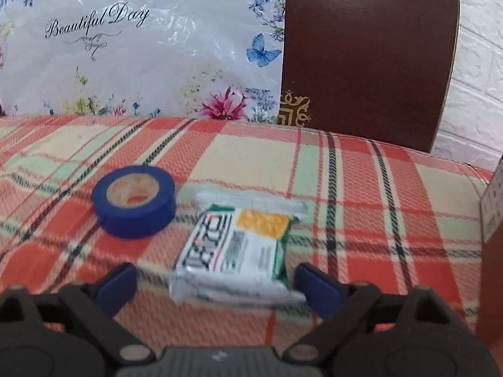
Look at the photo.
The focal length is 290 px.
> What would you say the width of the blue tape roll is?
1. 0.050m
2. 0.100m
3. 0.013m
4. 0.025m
1
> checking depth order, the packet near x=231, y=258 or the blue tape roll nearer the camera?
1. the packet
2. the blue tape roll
1
